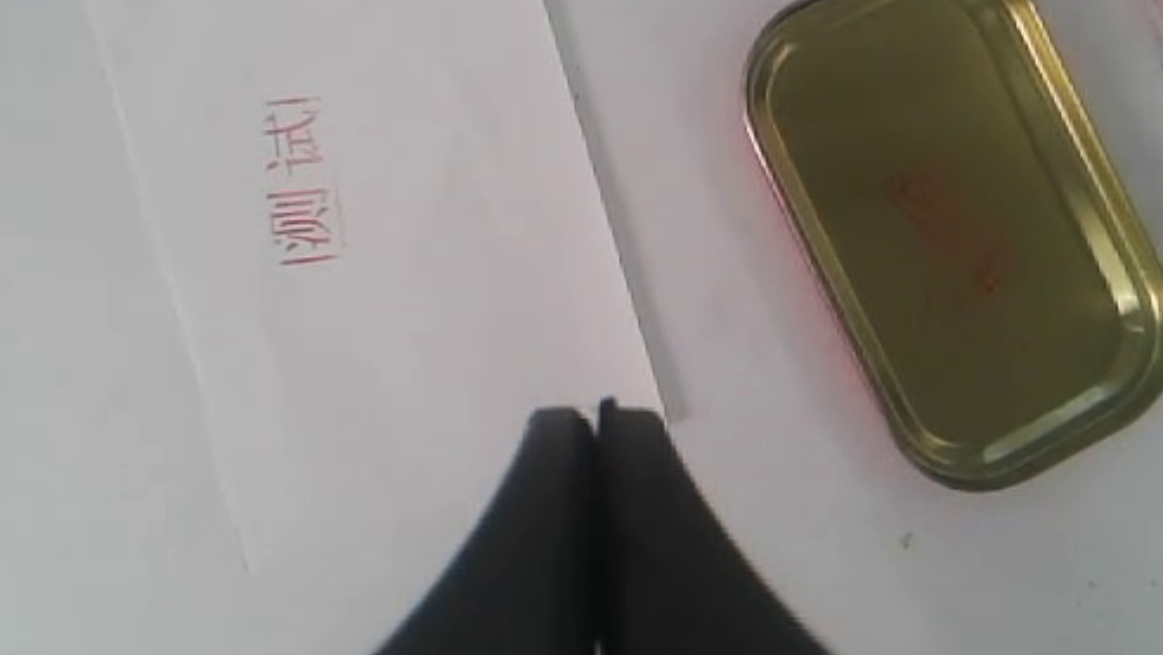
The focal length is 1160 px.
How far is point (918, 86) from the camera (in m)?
0.309
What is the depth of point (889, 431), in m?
0.300
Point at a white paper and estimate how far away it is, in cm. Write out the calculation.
Pixel: (358, 152)
Edges: (178, 302), (597, 184)
Size in pixels = √((597 - 178)² + (302 - 184)²) = 435 px
True size ≈ 10.5 cm
Depth = focal length × true size / size in pixels = 1160 × 10.5 / 435 = 28.0 cm
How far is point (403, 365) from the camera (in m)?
0.284
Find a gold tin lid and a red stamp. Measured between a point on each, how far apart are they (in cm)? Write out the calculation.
Gold tin lid: at (977, 247), depth ≈ 30.8 cm
Red stamp: at (301, 195), depth ≈ 28.3 cm
Offset in the image plane ≈ 17.3 cm
Depth offset = 30.8 - 28.3 = 2.5 cm
Distance = √(offset in the image plane² + depth offset²) = √(17.3² + 2.5²) = 17.5 cm
